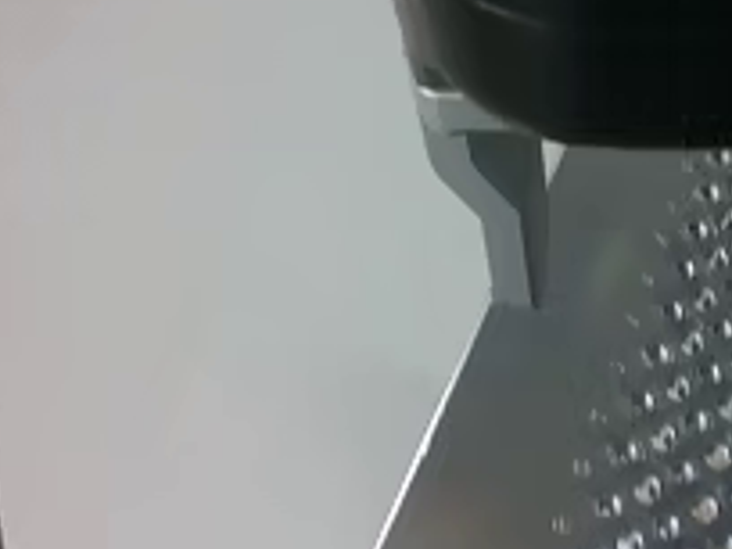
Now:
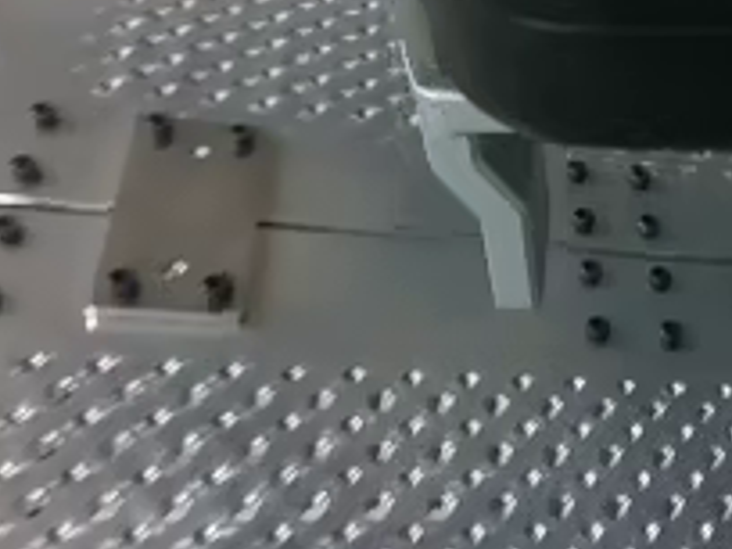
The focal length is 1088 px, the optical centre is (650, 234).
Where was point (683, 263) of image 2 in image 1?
out of view
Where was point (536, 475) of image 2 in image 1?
out of view
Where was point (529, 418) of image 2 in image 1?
out of view
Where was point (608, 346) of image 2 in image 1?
out of view
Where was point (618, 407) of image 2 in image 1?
out of view
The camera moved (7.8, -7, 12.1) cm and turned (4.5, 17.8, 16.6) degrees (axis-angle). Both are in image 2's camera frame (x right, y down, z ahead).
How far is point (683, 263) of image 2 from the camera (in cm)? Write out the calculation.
Match in image 1: out of view, so can't triangulate
Estimated depth: about 46.9 cm
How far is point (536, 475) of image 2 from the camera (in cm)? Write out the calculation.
Match in image 1: out of view, so can't triangulate
Estimated depth: about 37.7 cm
